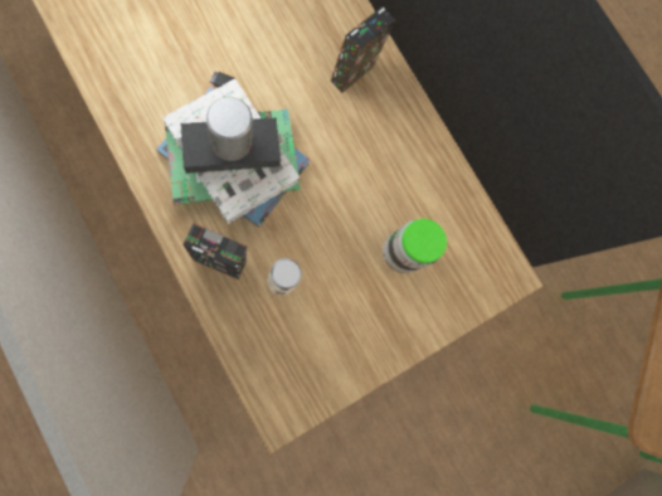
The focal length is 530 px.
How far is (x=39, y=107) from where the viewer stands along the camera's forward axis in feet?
5.243

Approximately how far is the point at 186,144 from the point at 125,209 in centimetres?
77.3

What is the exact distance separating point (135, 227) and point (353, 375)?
920 mm

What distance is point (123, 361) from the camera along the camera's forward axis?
3.854ft

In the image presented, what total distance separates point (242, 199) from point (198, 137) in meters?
0.135

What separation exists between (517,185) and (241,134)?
78.2cm

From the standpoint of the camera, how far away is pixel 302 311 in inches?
39.56

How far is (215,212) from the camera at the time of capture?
1009mm

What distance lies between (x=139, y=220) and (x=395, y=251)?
0.952 meters

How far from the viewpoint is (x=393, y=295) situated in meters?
1.038

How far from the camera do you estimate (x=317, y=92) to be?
3.557ft

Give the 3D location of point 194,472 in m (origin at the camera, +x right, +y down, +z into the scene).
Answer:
(-0.389, 0.638, 1.502)

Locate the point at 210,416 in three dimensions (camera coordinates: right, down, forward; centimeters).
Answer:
(-35.0, 48.9, 153.4)

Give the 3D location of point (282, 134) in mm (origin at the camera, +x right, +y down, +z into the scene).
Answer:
(-95, -224, 1022)

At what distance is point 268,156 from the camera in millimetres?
939

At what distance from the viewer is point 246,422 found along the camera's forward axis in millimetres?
1547

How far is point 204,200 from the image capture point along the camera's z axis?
98.3 centimetres

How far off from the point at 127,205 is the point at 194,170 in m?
0.761
